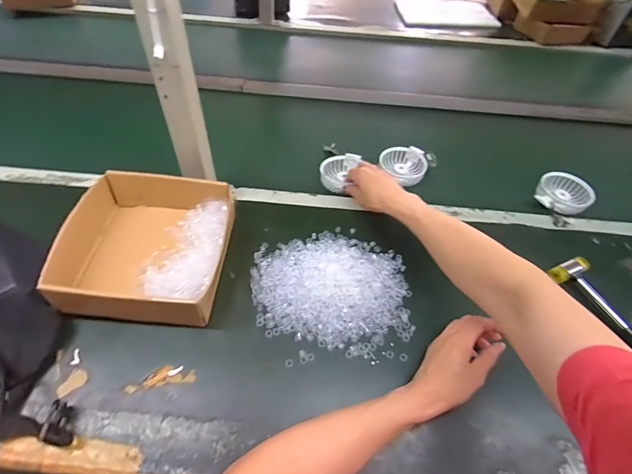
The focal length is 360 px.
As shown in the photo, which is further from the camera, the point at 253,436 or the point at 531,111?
the point at 531,111

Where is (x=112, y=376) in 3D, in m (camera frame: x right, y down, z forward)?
(-0.250, 0.171, 0.430)

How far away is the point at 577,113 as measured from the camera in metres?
0.904

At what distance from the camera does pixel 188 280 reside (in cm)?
46.2

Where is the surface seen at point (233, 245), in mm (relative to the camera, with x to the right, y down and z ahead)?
(-127, 13, 544)

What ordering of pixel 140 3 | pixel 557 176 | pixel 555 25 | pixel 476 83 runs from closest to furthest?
pixel 140 3 → pixel 557 176 → pixel 555 25 → pixel 476 83

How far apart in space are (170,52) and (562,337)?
520 millimetres

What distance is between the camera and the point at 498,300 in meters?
0.390

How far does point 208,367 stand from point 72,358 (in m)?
0.172

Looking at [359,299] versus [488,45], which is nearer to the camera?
[359,299]

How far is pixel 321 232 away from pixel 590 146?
0.937m

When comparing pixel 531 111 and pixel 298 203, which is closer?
pixel 298 203

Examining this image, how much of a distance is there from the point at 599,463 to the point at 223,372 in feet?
1.190

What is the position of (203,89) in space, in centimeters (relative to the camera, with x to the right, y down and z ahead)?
(-27.7, -36.1, 86.5)

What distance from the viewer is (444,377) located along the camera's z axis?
402 millimetres

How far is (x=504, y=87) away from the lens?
1386 millimetres

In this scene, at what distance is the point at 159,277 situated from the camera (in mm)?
476

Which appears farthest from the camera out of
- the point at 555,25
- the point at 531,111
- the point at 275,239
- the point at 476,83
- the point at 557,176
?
the point at 476,83

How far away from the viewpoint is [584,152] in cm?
108.7

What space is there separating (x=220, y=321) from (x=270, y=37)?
103.1cm

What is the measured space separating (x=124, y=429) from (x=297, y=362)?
208mm

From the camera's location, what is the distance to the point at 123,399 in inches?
16.32

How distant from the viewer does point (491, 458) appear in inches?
16.06
